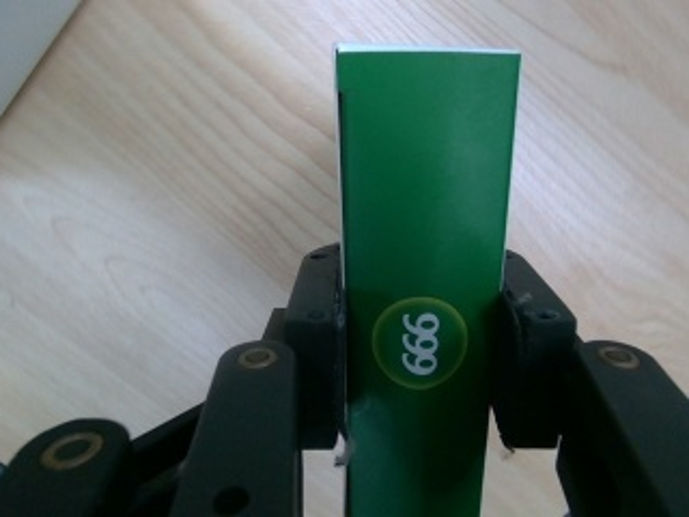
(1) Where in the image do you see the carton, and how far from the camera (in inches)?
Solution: x=429, y=194, 3 inches
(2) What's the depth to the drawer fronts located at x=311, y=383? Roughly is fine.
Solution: not found
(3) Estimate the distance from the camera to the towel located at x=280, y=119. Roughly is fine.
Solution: not visible
